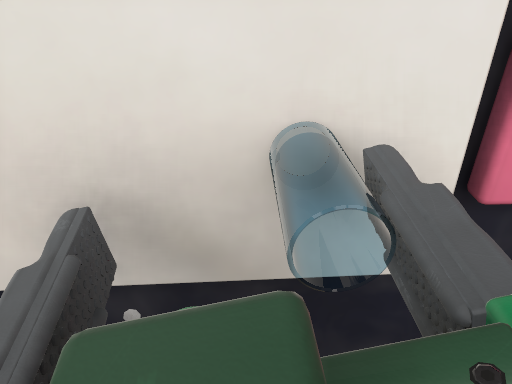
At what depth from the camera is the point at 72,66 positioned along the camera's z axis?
14.9 cm

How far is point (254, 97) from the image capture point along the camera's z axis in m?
0.160

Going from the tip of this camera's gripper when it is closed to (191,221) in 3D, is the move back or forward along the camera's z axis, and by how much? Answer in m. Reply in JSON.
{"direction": "forward", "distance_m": 0.028}

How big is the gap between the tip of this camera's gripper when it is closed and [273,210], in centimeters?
3.2

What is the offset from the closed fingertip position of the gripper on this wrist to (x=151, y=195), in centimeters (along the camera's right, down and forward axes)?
(-3.4, -0.5, 2.0)

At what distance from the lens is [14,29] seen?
0.466ft

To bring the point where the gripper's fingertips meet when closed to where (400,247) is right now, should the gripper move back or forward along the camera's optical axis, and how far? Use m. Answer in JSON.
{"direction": "back", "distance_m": 0.031}

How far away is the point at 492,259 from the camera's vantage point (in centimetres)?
9.5

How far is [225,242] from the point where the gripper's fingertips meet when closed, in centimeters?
3.8

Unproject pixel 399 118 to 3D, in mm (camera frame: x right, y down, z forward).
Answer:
(55, -28, 169)

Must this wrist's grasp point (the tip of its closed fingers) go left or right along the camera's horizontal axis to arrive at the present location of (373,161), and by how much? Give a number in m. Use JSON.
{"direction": "right", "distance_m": 0.045}

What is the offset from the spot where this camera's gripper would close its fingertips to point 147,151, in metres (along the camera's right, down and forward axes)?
(-0.033, -0.022, 0.010)

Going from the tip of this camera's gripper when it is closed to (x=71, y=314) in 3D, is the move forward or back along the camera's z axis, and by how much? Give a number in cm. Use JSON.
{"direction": "back", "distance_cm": 3.4}

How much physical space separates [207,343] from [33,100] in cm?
13.6

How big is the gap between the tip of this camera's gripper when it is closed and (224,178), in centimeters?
2.2

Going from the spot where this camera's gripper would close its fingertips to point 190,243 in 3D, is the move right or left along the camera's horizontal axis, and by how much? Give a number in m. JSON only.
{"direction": "left", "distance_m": 0.020}

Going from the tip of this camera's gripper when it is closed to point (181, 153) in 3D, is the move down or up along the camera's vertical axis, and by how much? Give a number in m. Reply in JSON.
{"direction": "up", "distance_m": 0.021}

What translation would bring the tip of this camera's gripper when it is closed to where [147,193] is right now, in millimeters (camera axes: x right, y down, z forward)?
(-35, -6, 19)

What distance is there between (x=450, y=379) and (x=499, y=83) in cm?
14.7
